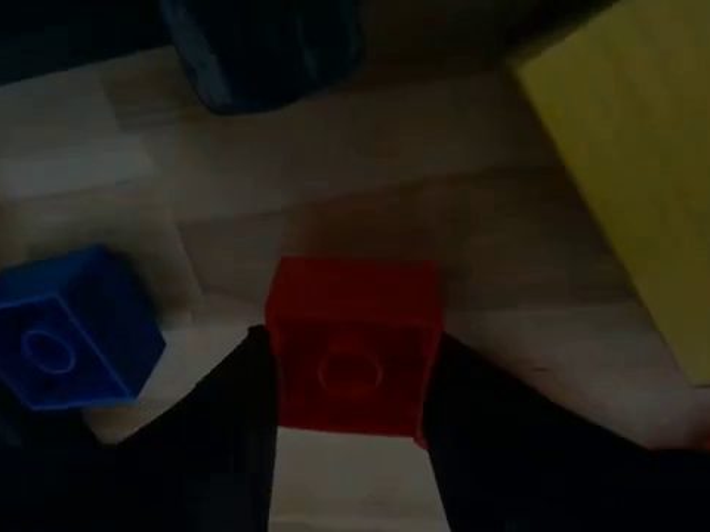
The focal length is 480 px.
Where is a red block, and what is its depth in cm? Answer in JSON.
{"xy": [352, 309], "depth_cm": 9.0}
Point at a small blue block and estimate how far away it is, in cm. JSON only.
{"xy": [56, 324], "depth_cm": 10.3}
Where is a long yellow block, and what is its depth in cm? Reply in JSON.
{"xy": [641, 82], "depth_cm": 6.4}
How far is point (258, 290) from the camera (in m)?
0.113
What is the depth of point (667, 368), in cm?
10.6
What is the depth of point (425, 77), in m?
0.082
